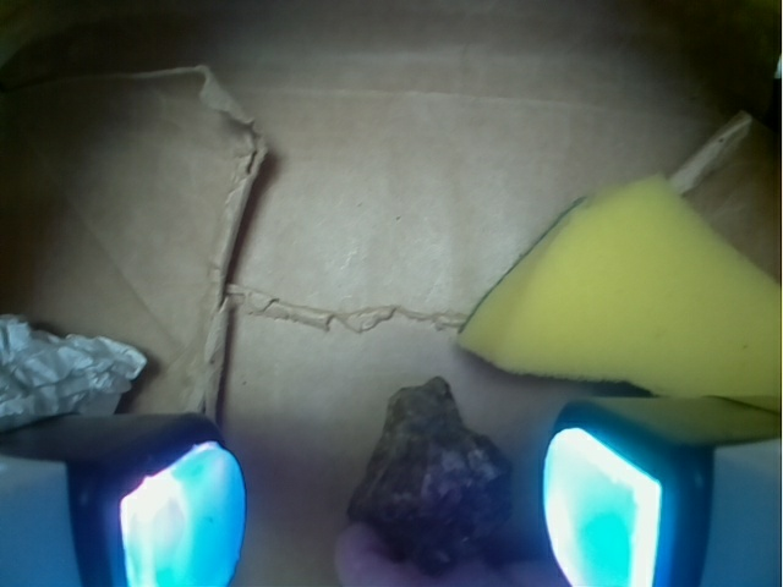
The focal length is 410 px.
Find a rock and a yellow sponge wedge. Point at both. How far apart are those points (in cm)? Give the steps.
Rock: pixel (433, 494), depth ~ 7.2 cm
Yellow sponge wedge: pixel (631, 294), depth ~ 7.0 cm
Difference in the image plane ~ 5.0 cm
Depth difference = 7.2 - 7.0 = 0.2 cm
Straight-line distance = sqrt(difference in the image plane**2 + depth difference**2) = sqrt(5.0**2 + 0.2**2) = 5.0 cm
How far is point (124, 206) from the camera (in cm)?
10.6
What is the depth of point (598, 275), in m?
0.071
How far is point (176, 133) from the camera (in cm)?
10.4
